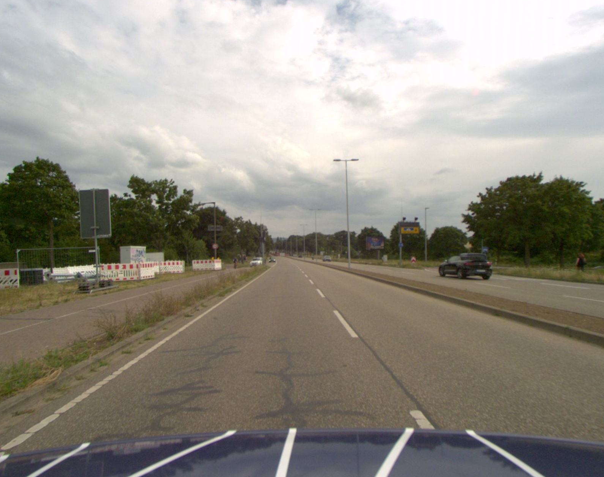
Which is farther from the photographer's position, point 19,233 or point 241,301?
point 19,233

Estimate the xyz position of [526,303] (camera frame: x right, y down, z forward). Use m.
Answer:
(7.49, 2.21, 11.69)

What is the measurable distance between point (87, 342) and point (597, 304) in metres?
15.1

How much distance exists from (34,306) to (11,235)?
145ft

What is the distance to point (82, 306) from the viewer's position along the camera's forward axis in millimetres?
10495

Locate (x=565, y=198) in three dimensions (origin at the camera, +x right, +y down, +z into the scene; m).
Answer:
(33.07, -4.89, 44.72)

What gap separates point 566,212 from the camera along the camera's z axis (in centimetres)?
4057

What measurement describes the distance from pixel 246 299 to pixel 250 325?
16.8ft

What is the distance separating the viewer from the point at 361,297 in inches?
520

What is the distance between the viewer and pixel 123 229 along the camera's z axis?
39.0m

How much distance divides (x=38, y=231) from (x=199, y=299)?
44.8m

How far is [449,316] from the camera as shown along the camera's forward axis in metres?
9.10

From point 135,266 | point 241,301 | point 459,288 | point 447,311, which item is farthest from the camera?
point 135,266

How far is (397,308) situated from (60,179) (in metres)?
38.3

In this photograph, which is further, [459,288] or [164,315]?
[459,288]

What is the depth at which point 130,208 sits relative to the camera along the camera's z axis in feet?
135

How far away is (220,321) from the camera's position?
8.64 metres

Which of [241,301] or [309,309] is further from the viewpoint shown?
[241,301]

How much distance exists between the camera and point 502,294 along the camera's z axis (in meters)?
14.4

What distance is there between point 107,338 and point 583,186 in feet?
183

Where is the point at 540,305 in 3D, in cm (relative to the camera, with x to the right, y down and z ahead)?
(767, 218, 1125)

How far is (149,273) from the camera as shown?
812 inches

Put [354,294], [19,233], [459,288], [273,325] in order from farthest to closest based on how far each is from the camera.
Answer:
[19,233] → [459,288] → [354,294] → [273,325]
